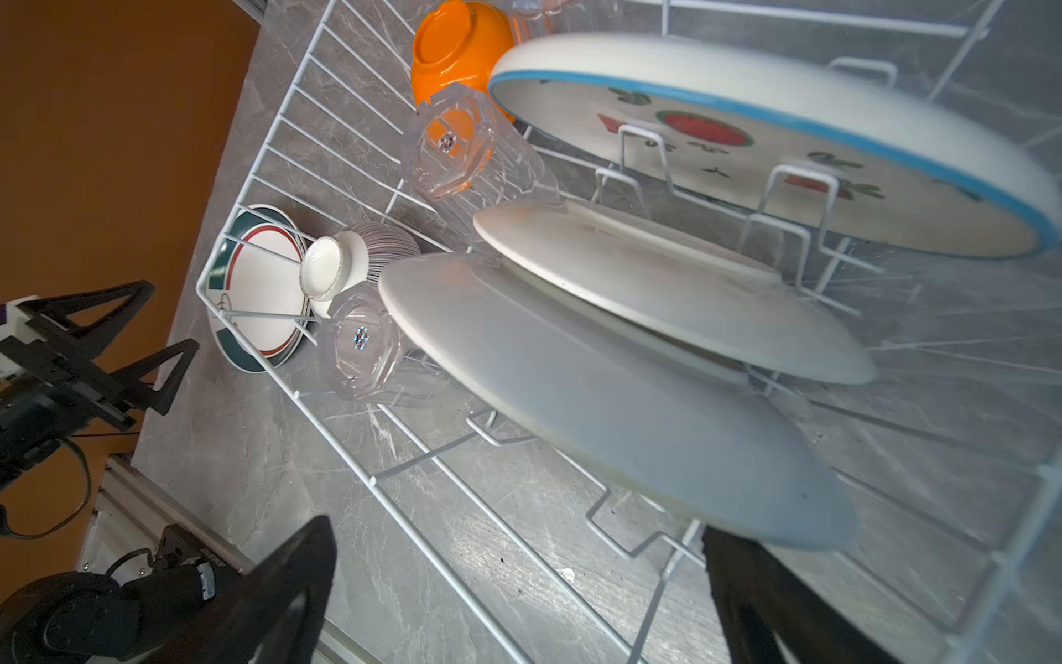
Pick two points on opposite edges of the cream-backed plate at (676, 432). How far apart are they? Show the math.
Real size: about 14.3 cm
Edges: (380, 280), (857, 524)
Size in pixels = sqrt((857 - 380)^2 + (524 - 280)^2) = 536 px
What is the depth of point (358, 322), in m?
0.23
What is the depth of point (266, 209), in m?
0.43
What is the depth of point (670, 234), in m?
0.15
